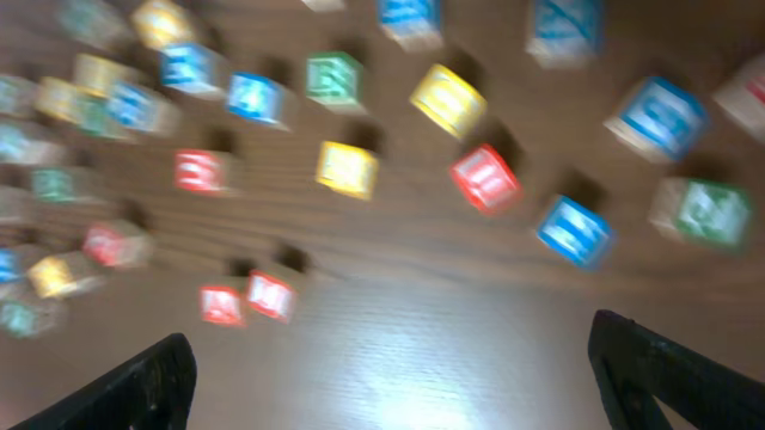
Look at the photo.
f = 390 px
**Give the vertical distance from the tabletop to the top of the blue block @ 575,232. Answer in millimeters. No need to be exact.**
It reaches 32 mm.

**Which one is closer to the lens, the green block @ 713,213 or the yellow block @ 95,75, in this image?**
Pretty sure it's the green block.

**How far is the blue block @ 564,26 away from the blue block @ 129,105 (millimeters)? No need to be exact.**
Roughly 321 mm in a straight line.

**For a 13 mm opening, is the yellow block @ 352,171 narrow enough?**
no

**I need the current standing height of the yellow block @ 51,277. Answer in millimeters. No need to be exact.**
It stands 31 mm high.

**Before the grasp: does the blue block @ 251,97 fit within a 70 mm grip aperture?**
yes

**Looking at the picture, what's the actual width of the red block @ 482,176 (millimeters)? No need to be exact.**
About 31 mm across.

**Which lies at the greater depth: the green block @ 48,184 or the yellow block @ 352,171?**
The green block, by depth.

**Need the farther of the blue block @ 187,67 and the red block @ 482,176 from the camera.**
the blue block

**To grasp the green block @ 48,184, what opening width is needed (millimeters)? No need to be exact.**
Around 36 mm, I'd say.

